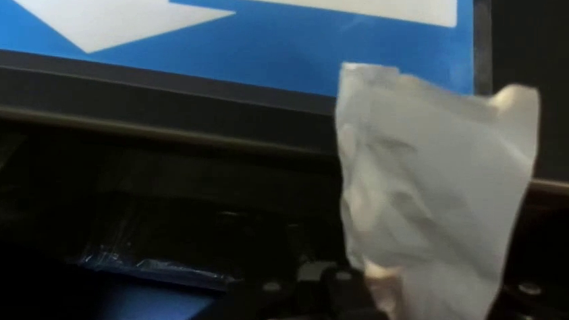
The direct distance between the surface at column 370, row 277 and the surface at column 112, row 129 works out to 0.10 m.
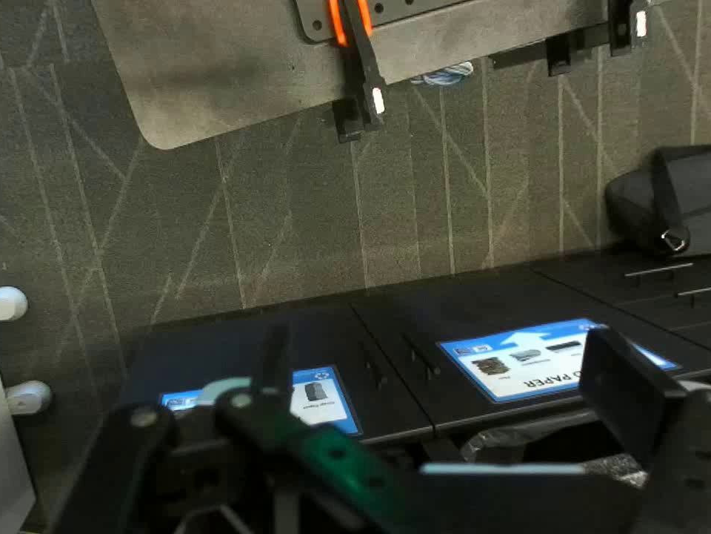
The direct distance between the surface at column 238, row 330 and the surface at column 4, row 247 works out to 0.55 m.
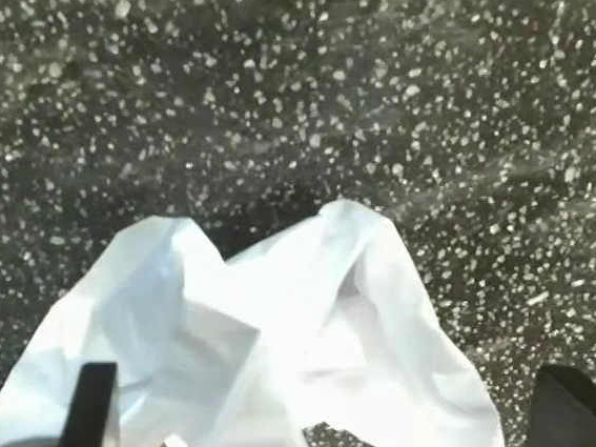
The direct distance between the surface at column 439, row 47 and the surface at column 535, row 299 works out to 0.10 m.
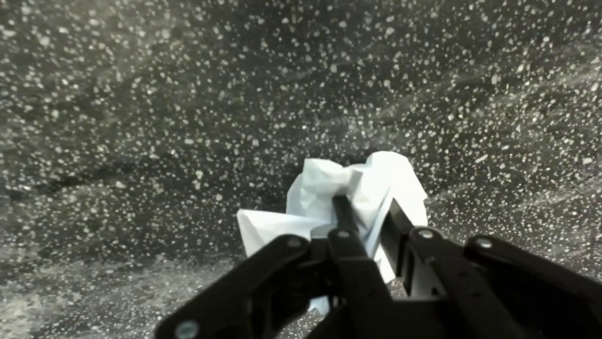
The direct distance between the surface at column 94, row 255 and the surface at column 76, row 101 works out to 0.09 m.
